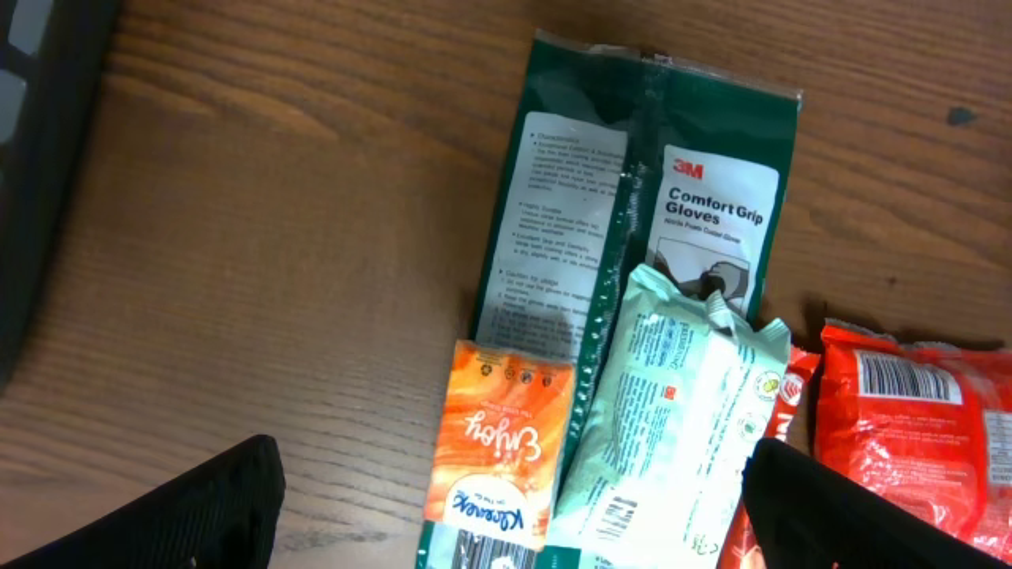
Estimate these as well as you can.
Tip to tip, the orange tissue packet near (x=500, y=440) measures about 74 millimetres.
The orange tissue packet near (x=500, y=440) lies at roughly 203 millimetres from the camera.
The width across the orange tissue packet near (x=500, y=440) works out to 50 millimetres.
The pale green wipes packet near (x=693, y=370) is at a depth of 215 millimetres.
